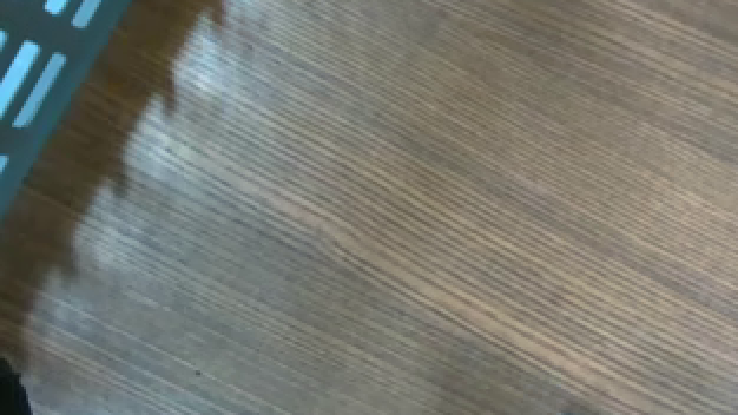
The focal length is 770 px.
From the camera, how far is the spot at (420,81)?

about 285 millimeters

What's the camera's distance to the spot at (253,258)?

about 289 millimeters

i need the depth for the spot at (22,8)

about 201 millimeters

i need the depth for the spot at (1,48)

about 202 millimeters

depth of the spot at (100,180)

about 294 millimeters

